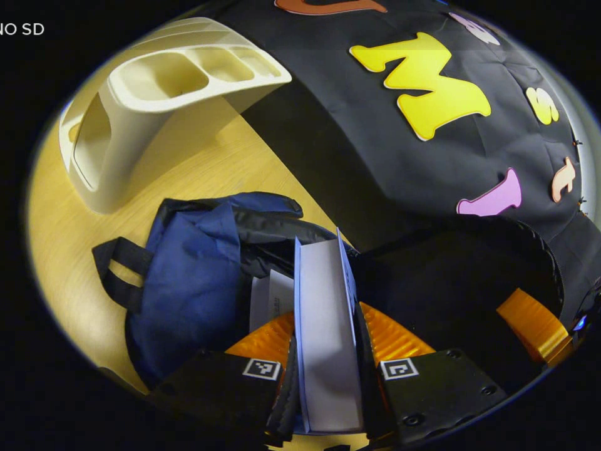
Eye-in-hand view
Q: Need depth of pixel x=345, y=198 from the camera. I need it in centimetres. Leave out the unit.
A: 53.8
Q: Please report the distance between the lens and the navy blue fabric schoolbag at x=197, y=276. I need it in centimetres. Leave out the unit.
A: 16.1
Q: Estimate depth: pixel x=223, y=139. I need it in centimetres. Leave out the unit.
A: 34.3
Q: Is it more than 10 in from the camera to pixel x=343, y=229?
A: yes
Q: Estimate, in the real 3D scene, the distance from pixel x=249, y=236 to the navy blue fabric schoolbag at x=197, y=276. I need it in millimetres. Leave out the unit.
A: 82
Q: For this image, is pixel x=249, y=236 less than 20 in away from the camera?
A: yes
